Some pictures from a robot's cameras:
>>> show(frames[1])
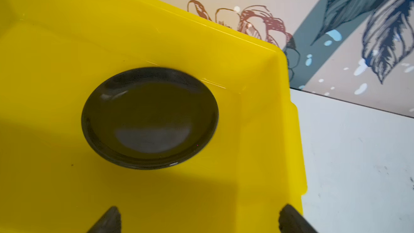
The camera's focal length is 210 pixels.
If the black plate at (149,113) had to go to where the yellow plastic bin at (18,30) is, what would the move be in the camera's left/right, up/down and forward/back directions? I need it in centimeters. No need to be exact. 17 left / 10 up / 1 forward
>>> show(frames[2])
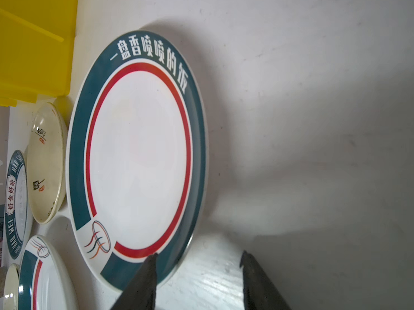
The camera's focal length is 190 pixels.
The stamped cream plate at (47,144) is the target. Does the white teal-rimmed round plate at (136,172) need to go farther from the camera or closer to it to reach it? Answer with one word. farther
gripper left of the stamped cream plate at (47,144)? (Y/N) N
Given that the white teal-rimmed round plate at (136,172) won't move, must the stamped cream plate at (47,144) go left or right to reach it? right
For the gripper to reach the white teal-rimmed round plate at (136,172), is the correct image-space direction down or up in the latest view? up
